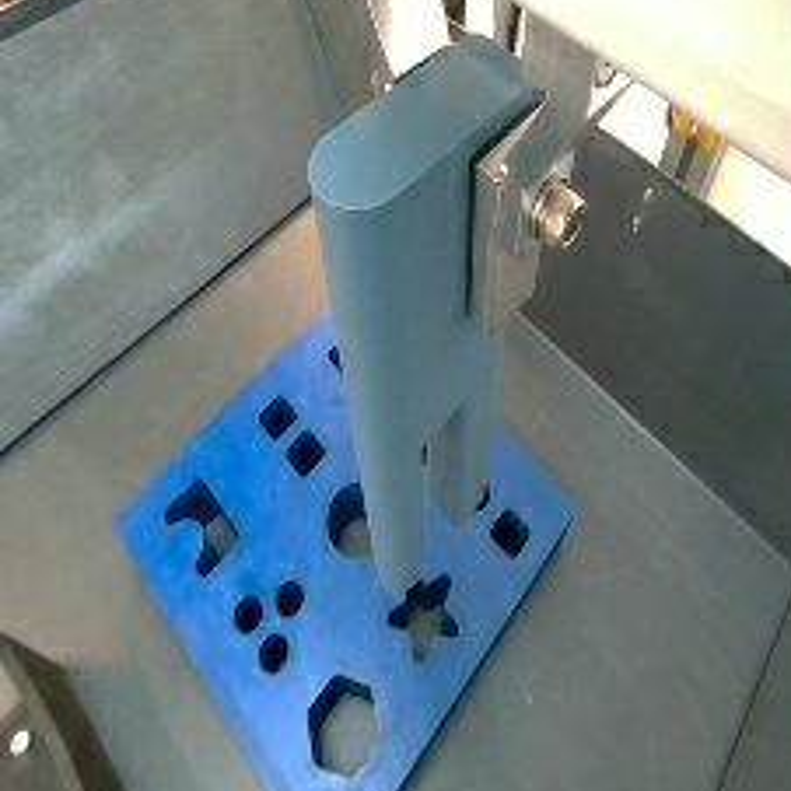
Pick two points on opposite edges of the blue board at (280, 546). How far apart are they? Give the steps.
Actual size ≈ 23.9 cm
Edges: (164, 469), (473, 675)
Size in pixels = sqrt((473 - 164)^2 + (675 - 469)^2) = 371 px
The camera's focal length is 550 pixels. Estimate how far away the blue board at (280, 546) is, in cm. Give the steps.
Distance = focal length * actual size / size in pixels = 550 * 23.9 / 371 = 35.4 cm
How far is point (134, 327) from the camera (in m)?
0.488
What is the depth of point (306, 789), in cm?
30.7
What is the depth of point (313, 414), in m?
0.410
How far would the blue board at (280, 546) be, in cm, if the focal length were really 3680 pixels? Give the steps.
Distance = focal length * actual size / size in pixels = 3680 * 23.9 / 371 = 237.1 cm
